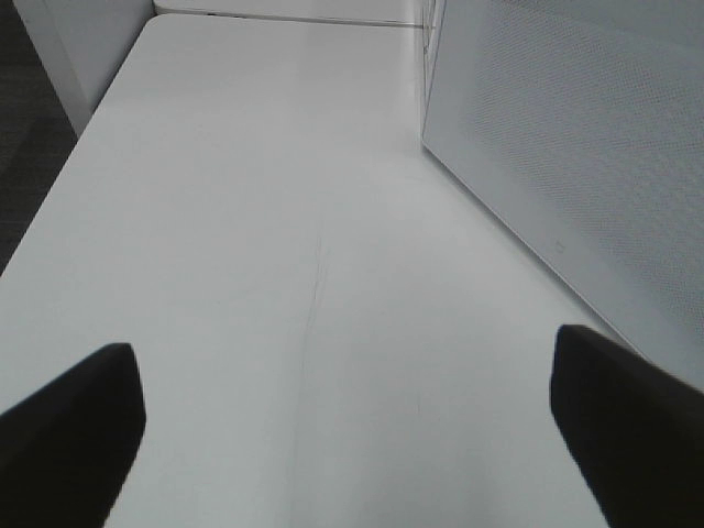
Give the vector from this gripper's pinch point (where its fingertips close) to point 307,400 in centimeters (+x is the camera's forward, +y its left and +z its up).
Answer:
(25.6, 2.9, -8.0)

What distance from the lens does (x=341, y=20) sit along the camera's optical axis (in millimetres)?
707

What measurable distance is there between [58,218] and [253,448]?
10.94 inches

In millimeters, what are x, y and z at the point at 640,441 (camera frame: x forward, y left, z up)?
(90, -48, -33)

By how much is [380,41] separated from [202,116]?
0.246 metres

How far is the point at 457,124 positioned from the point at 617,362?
1.357 ft

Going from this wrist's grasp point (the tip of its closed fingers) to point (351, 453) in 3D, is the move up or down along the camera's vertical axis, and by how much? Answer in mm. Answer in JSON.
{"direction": "down", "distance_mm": 107}

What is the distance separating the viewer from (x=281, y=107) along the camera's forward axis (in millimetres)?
591

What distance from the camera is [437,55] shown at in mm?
472

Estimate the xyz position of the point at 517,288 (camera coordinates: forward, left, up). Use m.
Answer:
(0.441, -0.136, -0.039)

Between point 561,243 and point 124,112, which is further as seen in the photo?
point 124,112

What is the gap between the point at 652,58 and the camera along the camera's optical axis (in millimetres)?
303

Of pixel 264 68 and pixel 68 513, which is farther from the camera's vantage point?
pixel 264 68

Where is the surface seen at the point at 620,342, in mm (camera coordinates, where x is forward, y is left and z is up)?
(412, -204, -77)

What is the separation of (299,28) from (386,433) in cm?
52.6

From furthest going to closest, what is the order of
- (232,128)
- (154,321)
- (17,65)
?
1. (17,65)
2. (232,128)
3. (154,321)

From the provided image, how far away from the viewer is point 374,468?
0.349m

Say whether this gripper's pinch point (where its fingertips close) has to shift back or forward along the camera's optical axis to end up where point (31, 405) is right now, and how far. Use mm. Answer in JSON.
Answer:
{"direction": "back", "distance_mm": 30}

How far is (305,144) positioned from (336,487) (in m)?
0.330

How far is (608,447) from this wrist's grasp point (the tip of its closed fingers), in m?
0.052

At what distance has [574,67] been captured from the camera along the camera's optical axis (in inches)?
13.83

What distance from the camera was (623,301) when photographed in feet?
1.301

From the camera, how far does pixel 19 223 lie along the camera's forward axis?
1.468 metres

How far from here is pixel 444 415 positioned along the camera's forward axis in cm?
37.2

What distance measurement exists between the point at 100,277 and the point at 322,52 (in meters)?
0.378

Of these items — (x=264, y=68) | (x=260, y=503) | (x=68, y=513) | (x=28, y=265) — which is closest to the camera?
(x=68, y=513)

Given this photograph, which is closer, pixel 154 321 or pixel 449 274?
pixel 154 321
